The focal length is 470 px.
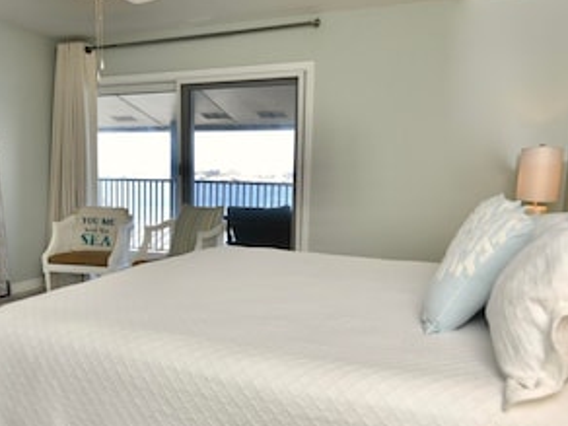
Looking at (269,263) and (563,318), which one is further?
(269,263)

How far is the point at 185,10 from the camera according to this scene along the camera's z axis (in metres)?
3.79

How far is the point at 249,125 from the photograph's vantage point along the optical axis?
493 centimetres

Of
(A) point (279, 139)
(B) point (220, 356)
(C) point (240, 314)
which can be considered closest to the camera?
(B) point (220, 356)

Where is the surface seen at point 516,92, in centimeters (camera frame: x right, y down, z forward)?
(160, -82, 348)

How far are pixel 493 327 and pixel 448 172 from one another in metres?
2.63

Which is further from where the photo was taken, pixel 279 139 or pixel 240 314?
pixel 279 139

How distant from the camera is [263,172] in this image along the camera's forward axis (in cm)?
508

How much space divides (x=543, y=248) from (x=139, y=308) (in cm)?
118

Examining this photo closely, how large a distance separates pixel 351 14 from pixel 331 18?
15 cm

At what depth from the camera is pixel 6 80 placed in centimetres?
416

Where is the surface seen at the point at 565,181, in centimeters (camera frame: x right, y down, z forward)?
(191, -19, 340)

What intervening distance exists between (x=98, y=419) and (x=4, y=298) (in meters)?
3.46

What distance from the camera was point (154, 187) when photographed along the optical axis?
19.5 ft

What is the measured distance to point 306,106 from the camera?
3.91 meters

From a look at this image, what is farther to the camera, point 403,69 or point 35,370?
point 403,69

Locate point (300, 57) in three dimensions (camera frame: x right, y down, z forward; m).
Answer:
(0.11, -1.23, 3.93)

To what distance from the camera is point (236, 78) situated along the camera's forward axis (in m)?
4.12

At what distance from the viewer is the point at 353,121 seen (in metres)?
3.84

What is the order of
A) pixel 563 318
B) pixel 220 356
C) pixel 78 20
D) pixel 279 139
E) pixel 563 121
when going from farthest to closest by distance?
pixel 279 139 > pixel 78 20 > pixel 563 121 > pixel 220 356 > pixel 563 318

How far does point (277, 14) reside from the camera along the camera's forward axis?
390 centimetres

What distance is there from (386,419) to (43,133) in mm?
4579

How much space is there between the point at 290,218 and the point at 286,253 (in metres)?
1.44
